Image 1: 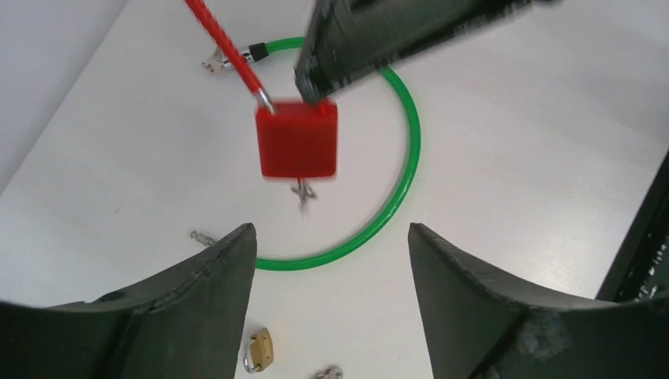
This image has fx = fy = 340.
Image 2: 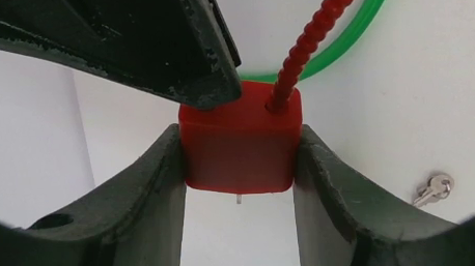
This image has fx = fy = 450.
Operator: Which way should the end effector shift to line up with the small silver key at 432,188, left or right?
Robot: Right!
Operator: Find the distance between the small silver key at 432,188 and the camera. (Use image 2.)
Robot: Roughly 311 mm from the viewpoint.
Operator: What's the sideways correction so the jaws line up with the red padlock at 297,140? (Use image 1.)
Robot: Maybe 14 mm to the left.
